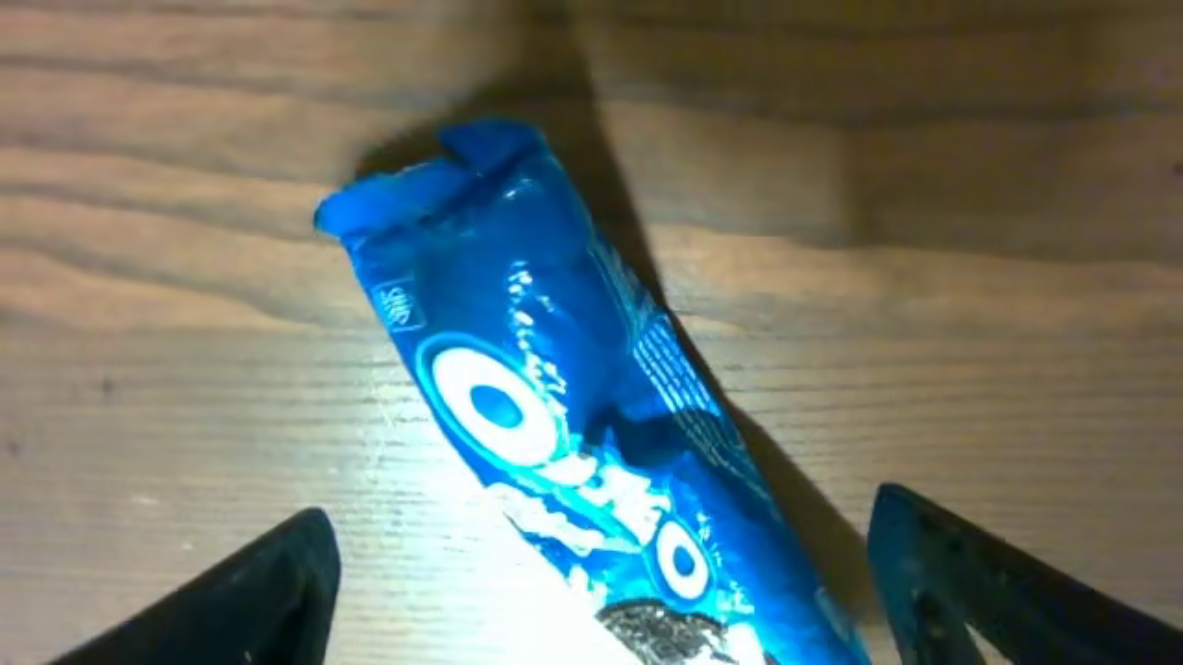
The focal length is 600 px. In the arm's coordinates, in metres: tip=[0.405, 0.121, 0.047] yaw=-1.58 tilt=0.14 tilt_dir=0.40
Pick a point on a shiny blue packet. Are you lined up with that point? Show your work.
Shiny blue packet: pixel (588, 427)
Spot straight below the gripper: (592, 478)
Offset right in the picture ≈ -0.001 m
Offset up in the picture ≈ 0.011 m
Picture right, in the arm's axes = (cos(yaw), sin(yaw)) = (cos(-1.58), sin(-1.58)) = (-0.009, -1.000)
Picture up, in the arm's axes = (-sin(yaw), cos(yaw)) = (1.000, -0.009)
Move = offset right × picture right + offset up × picture up = -0.001 × (-0.009, -1.000) + 0.011 × (1.000, -0.009) = (0.011, 0.001) m
Goal = tip + move = (0.405, 0.121) + (0.011, 0.001) = (0.416, 0.122) m
Distance to move = √(0.011² + 0.001²) = 0.011 m
Lined up (within 0.02 m)? 0.011 < 0.02, so yes
